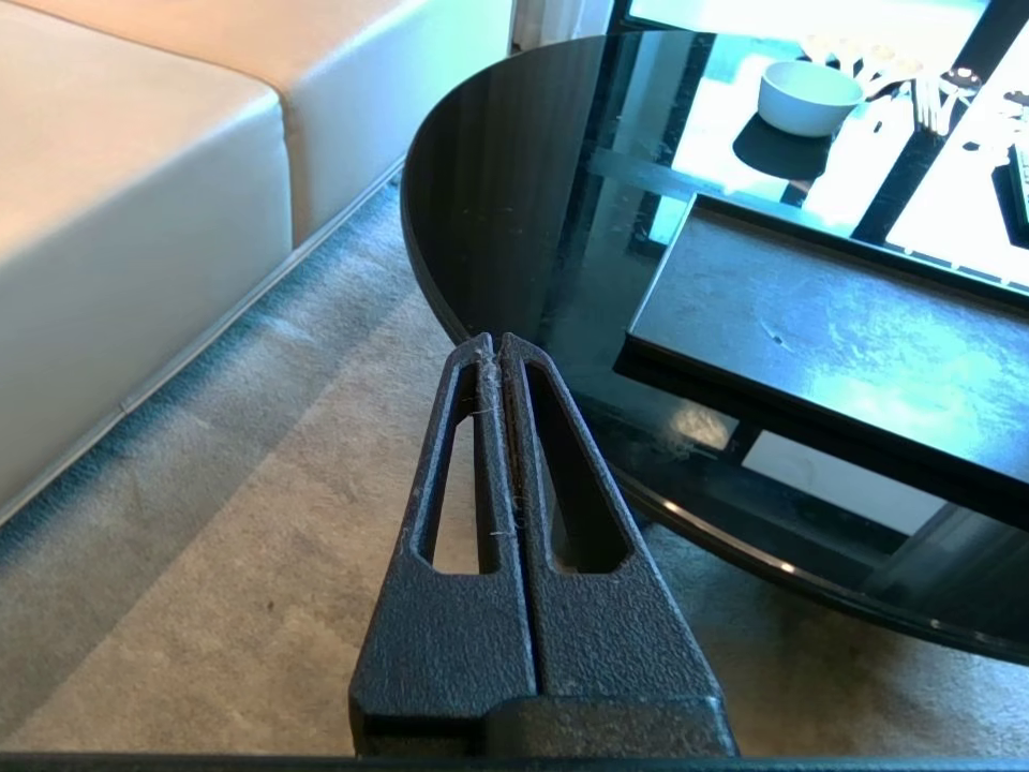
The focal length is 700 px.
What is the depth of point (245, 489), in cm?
98.8
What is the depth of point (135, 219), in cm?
77.0
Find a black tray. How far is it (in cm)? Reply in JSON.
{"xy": [900, 362], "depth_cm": 55.9}
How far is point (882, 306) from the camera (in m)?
0.608
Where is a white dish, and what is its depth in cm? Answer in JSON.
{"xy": [809, 94], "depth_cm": 88.3}
